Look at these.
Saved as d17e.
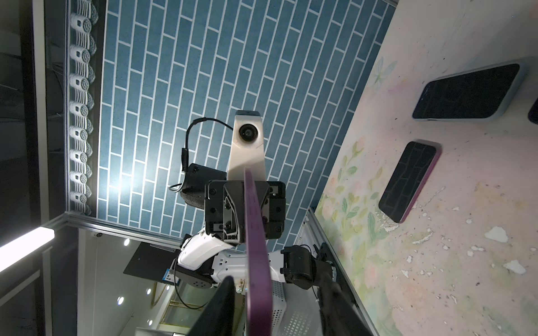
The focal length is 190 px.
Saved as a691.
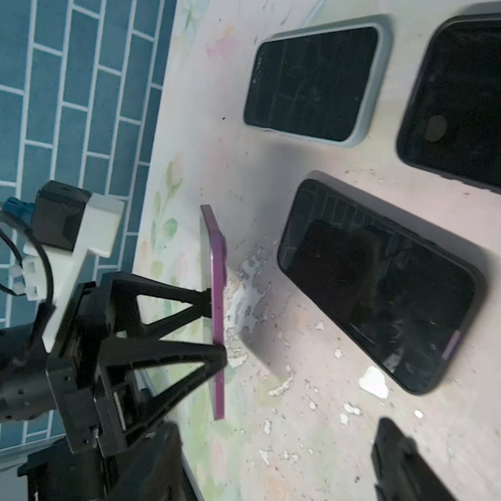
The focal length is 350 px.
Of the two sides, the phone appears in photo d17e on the right.
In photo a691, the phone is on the right.
